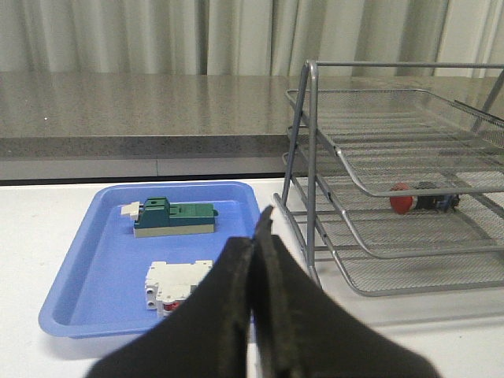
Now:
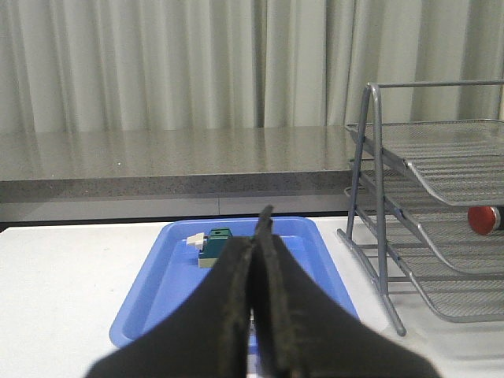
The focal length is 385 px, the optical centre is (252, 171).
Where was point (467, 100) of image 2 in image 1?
[406, 55]
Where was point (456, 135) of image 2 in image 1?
[389, 104]
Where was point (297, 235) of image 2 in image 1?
[235, 200]
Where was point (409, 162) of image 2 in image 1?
[339, 150]
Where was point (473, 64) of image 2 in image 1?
[416, 19]
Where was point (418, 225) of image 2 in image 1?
[342, 211]
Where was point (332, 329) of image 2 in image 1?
on the gripper
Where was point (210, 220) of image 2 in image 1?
[147, 184]
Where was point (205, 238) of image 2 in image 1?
[140, 207]
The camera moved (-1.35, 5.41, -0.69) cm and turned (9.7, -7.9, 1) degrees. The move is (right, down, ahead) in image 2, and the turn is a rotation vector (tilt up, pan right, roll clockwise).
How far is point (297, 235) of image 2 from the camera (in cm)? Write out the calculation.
Match in image 1: (235, 200)
Lens distortion: small
With the camera's turn undone = (235, 200) rotated by (-9.7, 7.9, -1) degrees = (290, 267)
Shift in y = 267 − 235 = 32 px
Pixels from centre = 267 − 171 = 96 px
Depth = (focal length × move down − pixels from centre × move ahead) / shift = (385 × 5.41 − 96 × (-0.69)) / 32 = (2082.85 − (-66.24)) / 32 = 2149.09 / 32 = 67.2 cm
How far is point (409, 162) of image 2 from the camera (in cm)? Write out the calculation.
Match in image 1: (339, 150)
Lens distortion: small
With the camera's turn undone = (339, 150) rotated by (-9.7, 7.9, -1) degrees = (398, 214)
Shift in y = 214 − 162 = 52 px
Pixels from centre = 214 − 171 = 43 px
Depth = (focal length × move down − pixels from centre × move ahead) / shift = (385 × 5.41 − 43 × (-0.69)) / 52 = (2082.85 − (-29.67)) / 52 = 2112.52 / 52 = 40.6 cm
